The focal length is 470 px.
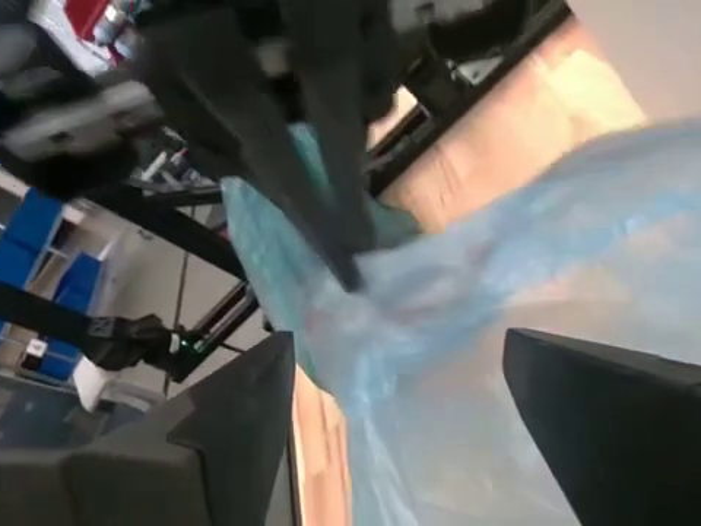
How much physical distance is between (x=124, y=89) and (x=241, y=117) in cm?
5.3

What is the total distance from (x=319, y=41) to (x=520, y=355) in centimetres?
9.6

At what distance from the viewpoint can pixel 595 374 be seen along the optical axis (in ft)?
0.247

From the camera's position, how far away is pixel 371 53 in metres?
0.149

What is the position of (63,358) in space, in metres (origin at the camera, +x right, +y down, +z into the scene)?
(-2.078, 0.694, 3.397)

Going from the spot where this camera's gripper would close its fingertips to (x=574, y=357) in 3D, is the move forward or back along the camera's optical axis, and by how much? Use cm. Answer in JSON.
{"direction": "back", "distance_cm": 2.7}

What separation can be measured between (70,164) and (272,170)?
0.091m

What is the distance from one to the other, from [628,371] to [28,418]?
181.4cm

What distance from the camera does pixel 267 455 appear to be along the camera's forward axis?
87 millimetres

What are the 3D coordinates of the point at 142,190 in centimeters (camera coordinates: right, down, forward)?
(-25.9, -9.0, 58.8)

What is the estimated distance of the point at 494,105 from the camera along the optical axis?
55.7 centimetres

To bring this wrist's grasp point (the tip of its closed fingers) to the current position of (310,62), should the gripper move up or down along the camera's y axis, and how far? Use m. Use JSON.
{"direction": "up", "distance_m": 0.074}

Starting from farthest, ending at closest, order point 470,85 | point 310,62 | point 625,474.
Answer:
1. point 470,85
2. point 310,62
3. point 625,474

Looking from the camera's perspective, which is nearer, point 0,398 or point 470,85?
point 470,85

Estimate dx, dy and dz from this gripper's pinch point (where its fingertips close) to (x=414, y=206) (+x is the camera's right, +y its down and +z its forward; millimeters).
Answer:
(67, -88, 469)

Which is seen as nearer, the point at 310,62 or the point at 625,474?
the point at 625,474

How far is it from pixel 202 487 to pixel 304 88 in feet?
0.330

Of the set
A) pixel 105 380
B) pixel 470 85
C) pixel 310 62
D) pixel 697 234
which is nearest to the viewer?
pixel 310 62

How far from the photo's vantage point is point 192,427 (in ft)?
0.216

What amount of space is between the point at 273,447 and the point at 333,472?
0.414 meters

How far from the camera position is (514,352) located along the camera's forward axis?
0.100 metres

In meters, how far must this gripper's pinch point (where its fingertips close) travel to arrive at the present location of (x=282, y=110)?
0.071

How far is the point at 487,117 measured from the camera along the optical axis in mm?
558

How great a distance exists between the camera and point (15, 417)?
144.9 centimetres

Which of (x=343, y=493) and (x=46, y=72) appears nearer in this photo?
(x=46, y=72)

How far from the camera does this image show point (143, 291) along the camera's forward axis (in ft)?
12.666

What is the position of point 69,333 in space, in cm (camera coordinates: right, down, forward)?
(-41.6, 10.5, 69.5)
